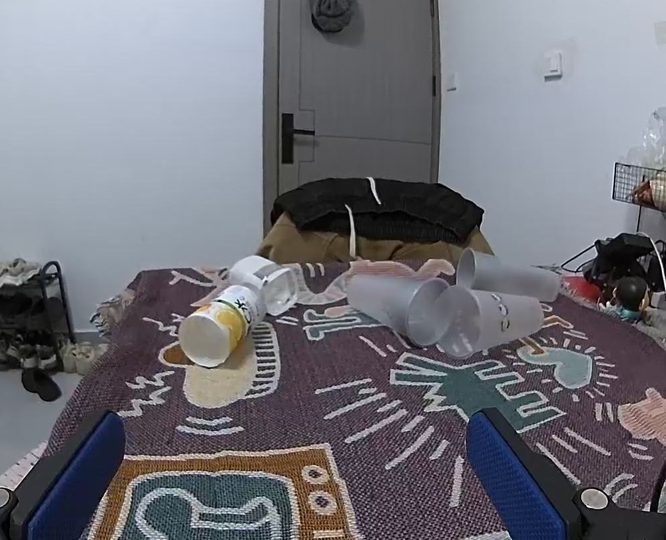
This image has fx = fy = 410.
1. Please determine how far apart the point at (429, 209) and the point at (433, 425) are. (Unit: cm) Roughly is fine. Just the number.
67
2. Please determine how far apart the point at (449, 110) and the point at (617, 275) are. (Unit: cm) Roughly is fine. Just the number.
145
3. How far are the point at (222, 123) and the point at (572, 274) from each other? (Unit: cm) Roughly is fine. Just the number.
155
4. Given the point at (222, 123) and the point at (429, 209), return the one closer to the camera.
point at (429, 209)
